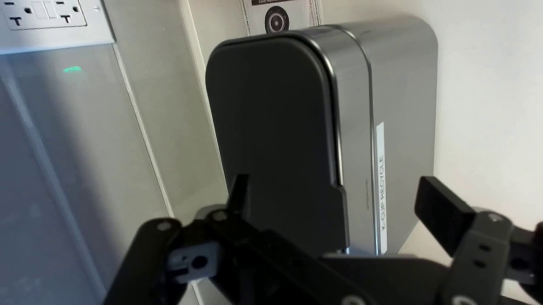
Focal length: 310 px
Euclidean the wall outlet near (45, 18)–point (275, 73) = 10 inches
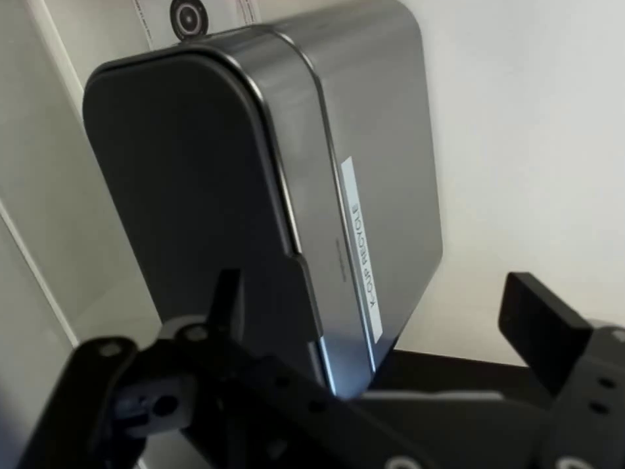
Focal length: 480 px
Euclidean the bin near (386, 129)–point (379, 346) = 5 inches
